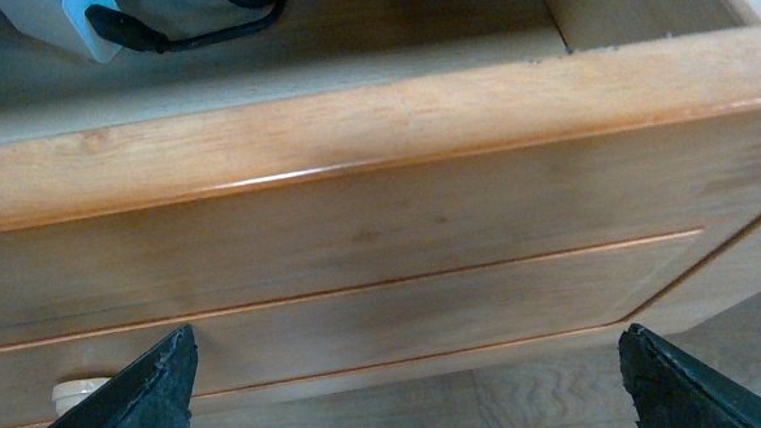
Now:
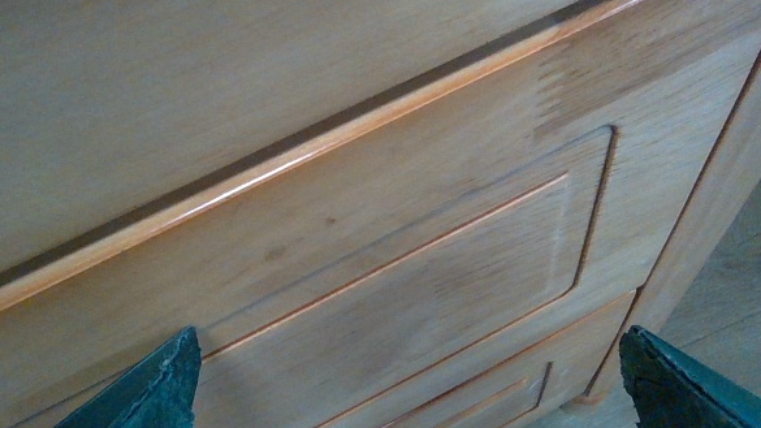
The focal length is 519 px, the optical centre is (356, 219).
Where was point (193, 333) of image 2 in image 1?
on the gripper
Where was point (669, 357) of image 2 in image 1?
on the gripper
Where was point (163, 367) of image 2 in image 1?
on the gripper
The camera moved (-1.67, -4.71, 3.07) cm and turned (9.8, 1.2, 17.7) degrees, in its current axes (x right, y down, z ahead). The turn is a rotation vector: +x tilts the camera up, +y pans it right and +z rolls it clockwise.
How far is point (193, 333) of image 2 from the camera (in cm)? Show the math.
Same point in image 1: it moves with the camera, so can't triangulate
Depth by eye: about 9.5 cm
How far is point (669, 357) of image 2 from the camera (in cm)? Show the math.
Same point in image 1: it moves with the camera, so can't triangulate
Depth by eye: about 8.6 cm
